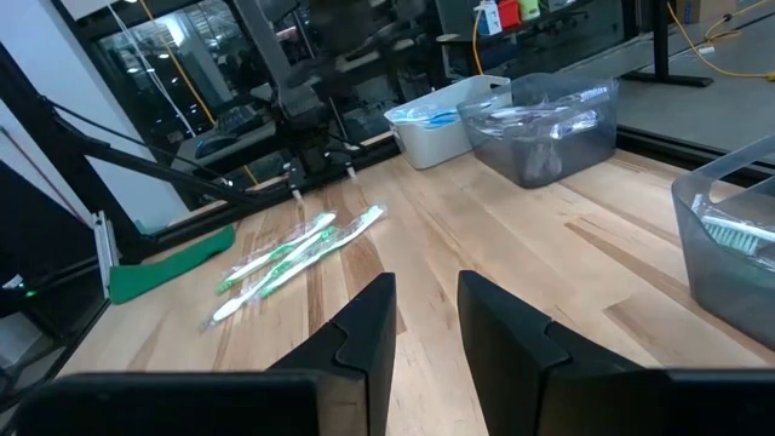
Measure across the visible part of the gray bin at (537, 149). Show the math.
Physical size ~ 19.3 cm
Edge pixels: (476, 154), (615, 97)
Apparent size = sqrt((615 - 476)**2 + (154 - 97)**2) = 150 px
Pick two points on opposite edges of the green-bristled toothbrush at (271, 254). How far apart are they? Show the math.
Physical size ~ 19.0 cm
Edge pixels: (217, 292), (333, 213)
Apparent size = sqrt((333 - 217)**2 + (292 - 213)**2) = 140 px
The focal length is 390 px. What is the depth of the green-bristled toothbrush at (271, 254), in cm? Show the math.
Depth = focal length * physical size / apparent size = 390 * 19.0 / 140 = 52.9 cm
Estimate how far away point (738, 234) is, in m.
0.23
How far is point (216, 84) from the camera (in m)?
3.40
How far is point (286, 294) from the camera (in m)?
0.44
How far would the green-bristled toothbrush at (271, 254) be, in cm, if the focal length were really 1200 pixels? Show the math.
Depth = focal length * physical size / apparent size = 1200 * 19.0 / 140 = 162.9 cm
